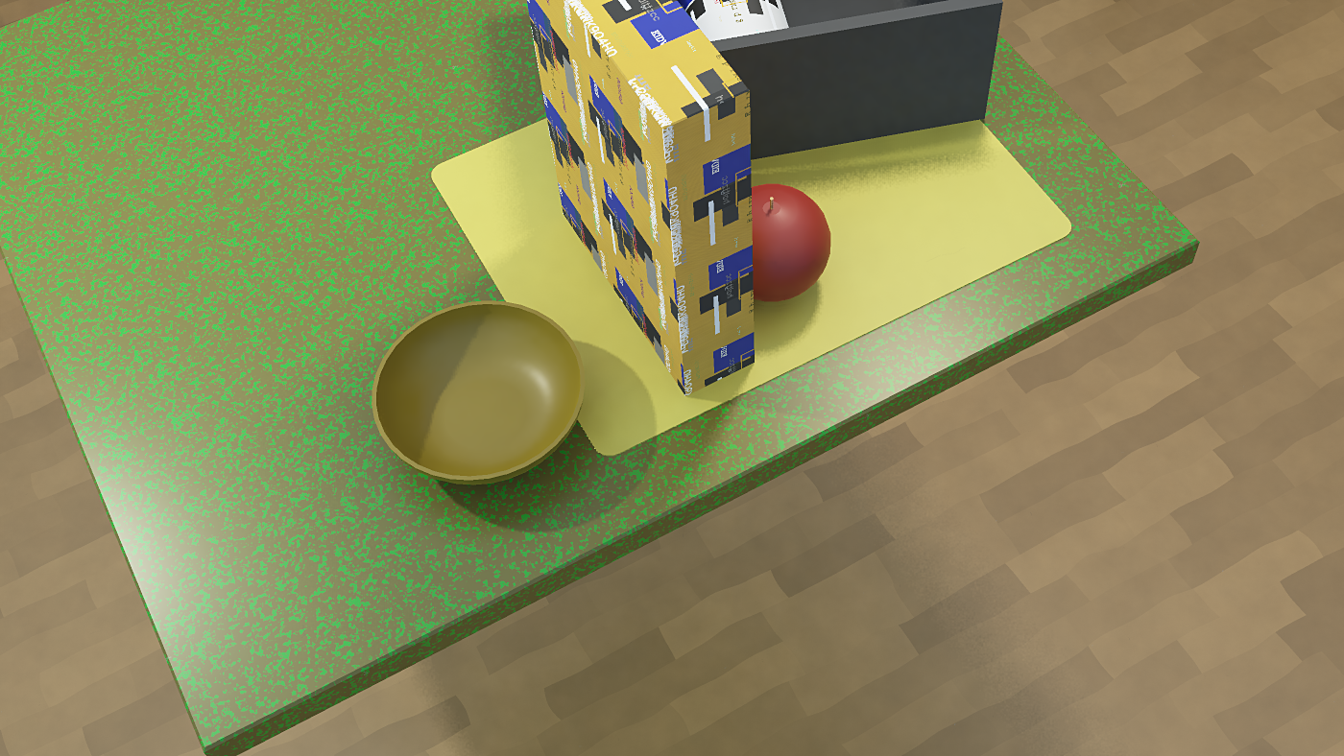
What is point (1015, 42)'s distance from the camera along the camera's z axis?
2269 mm

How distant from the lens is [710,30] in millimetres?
1206

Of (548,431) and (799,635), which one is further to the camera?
(799,635)

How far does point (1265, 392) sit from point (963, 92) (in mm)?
899

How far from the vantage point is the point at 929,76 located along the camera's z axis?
46.99 inches

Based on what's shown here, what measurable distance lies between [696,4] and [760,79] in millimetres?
104

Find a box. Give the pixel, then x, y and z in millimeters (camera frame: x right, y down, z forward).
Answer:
(655, 172), at (-10, -120, 943)

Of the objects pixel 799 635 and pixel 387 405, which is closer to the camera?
pixel 387 405

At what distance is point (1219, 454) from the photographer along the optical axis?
6.199ft

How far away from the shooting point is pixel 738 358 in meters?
1.115

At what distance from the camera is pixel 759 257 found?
3.618 feet

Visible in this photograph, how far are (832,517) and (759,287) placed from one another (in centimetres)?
79.6

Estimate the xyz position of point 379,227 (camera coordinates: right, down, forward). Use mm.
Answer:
(-220, -113, 1218)

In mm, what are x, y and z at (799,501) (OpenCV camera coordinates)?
(148, 143, 1884)

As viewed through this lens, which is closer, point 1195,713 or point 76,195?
point 76,195

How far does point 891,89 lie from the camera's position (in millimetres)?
1198

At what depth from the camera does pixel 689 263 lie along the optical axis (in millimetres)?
1001

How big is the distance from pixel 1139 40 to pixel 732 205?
1467 mm
